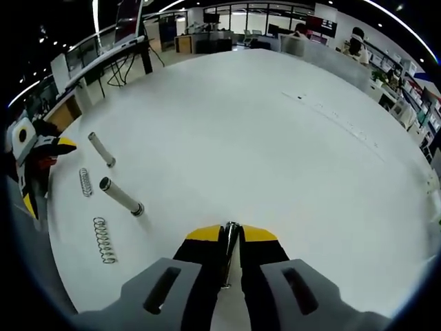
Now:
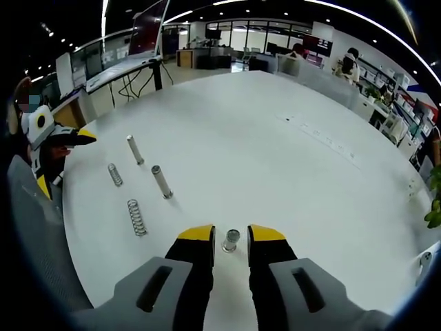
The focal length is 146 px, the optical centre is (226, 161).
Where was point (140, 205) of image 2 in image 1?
[108, 223]
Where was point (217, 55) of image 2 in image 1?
[217, 39]
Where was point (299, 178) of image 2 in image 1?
[321, 179]
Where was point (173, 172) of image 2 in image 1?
[146, 176]
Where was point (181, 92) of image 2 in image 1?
[173, 74]
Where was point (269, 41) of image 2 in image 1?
[270, 23]
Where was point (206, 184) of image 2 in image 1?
[187, 194]
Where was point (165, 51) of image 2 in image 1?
[163, 39]
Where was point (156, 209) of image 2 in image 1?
[125, 229]
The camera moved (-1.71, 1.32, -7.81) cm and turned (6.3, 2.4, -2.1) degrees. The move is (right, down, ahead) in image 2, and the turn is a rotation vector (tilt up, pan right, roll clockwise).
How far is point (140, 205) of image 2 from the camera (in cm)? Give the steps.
Match in image 1: (108, 223)
Lens distortion: too large to triangulate
Depth ≈ 17.9 cm
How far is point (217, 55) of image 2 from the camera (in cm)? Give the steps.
Match in image 1: (217, 39)
Lens distortion: too large to triangulate
Depth ≈ 373.3 cm
